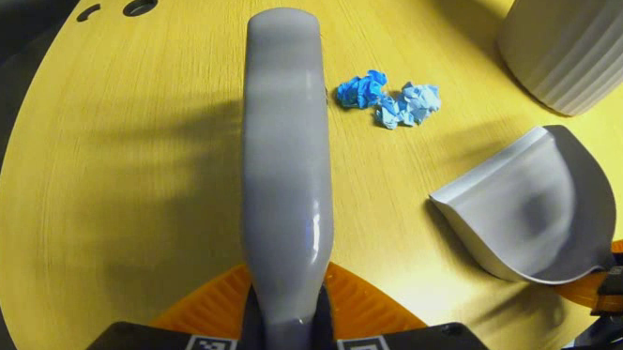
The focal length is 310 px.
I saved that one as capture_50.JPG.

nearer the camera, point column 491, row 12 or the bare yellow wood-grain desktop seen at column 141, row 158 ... the bare yellow wood-grain desktop seen at column 141, row 158
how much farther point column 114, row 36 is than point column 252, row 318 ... 0.184m
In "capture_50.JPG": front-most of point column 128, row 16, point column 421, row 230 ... point column 421, row 230
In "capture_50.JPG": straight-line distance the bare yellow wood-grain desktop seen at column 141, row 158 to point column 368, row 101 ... 0.209m
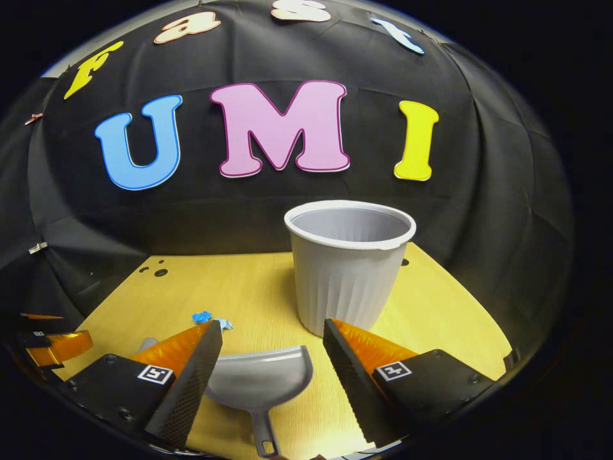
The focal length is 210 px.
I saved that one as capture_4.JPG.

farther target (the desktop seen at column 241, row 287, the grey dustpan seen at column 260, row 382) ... the desktop
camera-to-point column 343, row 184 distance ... 0.603m
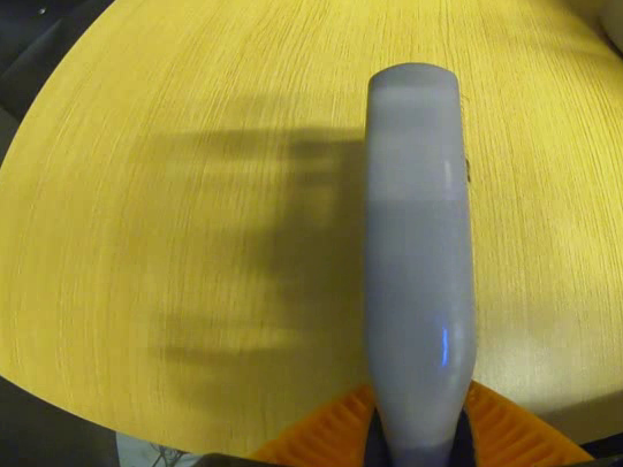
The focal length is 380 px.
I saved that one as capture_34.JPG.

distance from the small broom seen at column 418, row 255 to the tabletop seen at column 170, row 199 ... 0.183m
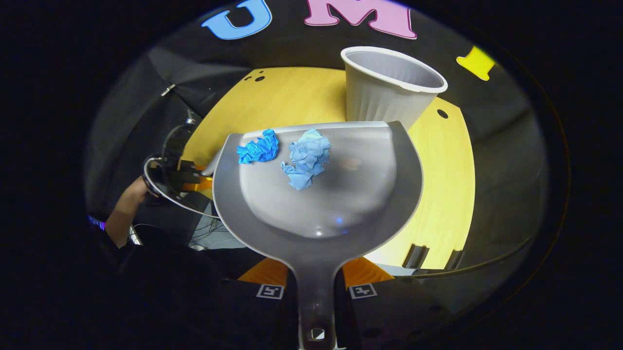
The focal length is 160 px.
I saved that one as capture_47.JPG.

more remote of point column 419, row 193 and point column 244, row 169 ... point column 244, row 169
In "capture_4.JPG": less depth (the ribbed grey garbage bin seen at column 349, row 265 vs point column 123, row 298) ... the ribbed grey garbage bin seen at column 349, row 265
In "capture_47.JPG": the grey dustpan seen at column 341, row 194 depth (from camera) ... 0.144m
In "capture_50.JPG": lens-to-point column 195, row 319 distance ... 0.093m
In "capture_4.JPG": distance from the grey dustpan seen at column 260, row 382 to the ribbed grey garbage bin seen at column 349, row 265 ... 0.263m
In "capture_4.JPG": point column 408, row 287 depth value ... 0.492m
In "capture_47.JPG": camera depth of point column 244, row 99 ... 0.379m
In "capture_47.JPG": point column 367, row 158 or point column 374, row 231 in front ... point column 374, row 231
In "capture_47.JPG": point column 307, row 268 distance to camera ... 0.092m
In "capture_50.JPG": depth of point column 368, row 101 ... 0.254m
